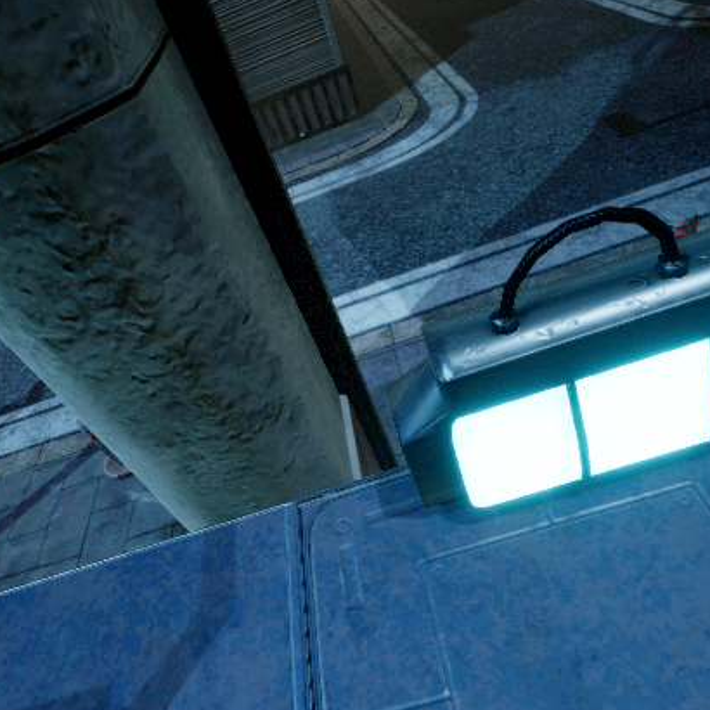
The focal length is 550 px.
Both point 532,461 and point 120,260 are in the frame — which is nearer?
point 532,461

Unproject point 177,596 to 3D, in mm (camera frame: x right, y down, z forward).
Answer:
(-457, 627, 1365)

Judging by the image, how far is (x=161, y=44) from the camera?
1879 mm

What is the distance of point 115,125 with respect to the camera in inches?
56.3

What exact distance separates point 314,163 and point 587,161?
13.9ft

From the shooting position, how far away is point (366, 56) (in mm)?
12887

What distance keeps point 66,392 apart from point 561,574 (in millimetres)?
1608

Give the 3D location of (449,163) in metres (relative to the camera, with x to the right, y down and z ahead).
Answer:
(1.26, -2.45, 7.71)

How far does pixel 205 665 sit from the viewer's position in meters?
1.19

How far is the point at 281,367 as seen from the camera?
197cm

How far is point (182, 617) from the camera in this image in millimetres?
1311

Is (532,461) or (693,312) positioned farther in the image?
(532,461)

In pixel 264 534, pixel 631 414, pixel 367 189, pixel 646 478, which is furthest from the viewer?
pixel 367 189

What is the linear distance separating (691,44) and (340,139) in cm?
508

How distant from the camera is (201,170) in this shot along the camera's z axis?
1.81 meters

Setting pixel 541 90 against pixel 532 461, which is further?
pixel 541 90

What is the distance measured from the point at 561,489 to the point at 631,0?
1167cm

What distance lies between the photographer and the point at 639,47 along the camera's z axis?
859 centimetres

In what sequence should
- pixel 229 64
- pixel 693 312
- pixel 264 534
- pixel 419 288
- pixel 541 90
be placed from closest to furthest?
pixel 693 312, pixel 264 534, pixel 229 64, pixel 419 288, pixel 541 90

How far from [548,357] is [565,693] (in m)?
0.62

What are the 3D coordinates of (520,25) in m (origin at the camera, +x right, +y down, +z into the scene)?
(3.09, -5.99, 11.21)

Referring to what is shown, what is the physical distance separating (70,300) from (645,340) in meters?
1.42

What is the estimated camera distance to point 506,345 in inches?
42.1
